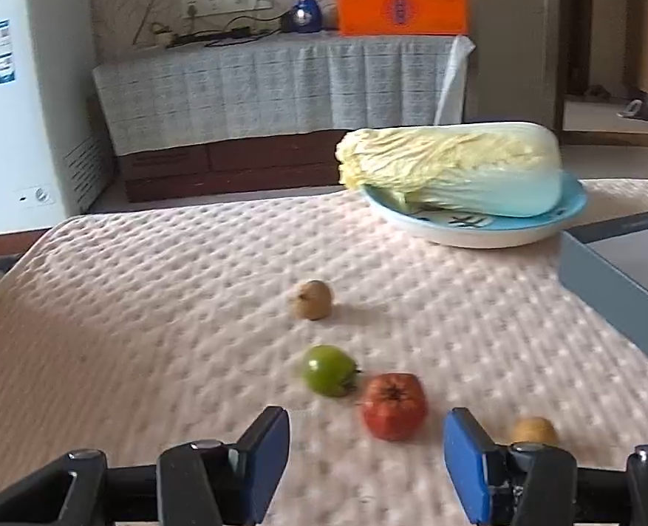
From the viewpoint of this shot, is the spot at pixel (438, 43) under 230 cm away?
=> yes
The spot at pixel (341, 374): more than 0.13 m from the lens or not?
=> yes
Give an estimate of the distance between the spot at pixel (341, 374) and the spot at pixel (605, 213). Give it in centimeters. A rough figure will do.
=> around 34 cm
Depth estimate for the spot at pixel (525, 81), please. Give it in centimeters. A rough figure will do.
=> around 205 cm
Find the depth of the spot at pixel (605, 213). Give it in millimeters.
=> around 485 mm
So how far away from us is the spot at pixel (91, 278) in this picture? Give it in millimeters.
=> around 441 mm
